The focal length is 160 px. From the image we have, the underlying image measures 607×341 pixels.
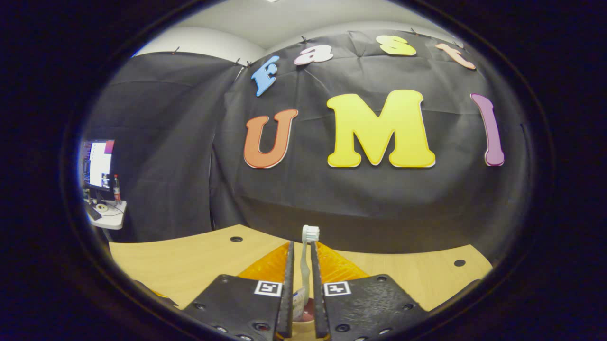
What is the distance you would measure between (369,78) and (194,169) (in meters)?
1.134

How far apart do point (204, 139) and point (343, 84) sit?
36.92 inches

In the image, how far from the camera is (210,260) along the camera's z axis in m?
0.355

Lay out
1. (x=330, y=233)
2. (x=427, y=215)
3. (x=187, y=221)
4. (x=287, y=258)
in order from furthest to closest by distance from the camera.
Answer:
(x=187, y=221) → (x=330, y=233) → (x=427, y=215) → (x=287, y=258)

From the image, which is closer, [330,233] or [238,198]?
[330,233]

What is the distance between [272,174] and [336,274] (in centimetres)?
59.6

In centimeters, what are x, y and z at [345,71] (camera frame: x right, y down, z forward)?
(17.7, -52.5, 51.5)

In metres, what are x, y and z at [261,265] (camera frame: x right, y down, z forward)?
(-0.032, 0.074, 0.088)

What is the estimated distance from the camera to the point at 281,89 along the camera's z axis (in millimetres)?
702

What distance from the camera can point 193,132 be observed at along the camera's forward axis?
2.611ft

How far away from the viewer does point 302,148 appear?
23.21 inches

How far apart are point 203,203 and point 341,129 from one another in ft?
3.223

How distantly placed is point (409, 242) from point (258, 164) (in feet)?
2.384

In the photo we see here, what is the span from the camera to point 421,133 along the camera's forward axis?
356 millimetres

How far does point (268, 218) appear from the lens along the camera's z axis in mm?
641

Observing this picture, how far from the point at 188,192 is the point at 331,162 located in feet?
3.000

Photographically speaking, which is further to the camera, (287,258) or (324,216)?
(324,216)

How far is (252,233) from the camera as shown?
645 mm

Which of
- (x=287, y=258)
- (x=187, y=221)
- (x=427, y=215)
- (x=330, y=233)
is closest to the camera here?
(x=287, y=258)

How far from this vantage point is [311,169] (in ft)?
1.835

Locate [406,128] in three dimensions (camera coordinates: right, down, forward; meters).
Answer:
(0.318, -0.165, 0.385)

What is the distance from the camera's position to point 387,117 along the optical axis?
42.1cm

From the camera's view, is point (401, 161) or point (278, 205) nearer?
point (401, 161)
